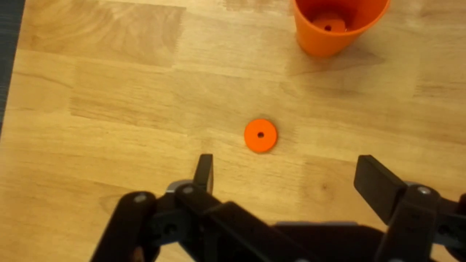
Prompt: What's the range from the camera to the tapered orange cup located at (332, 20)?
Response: Approximately 29.3 cm.

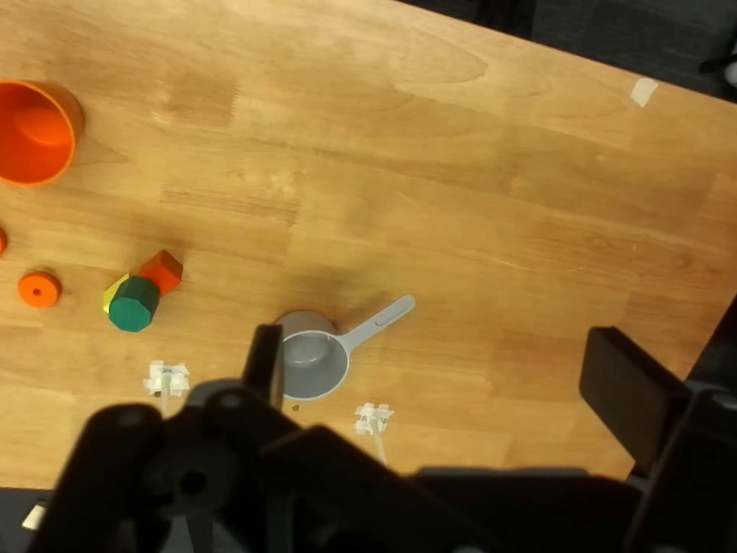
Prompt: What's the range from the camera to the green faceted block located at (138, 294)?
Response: Approximately 50.9 cm.

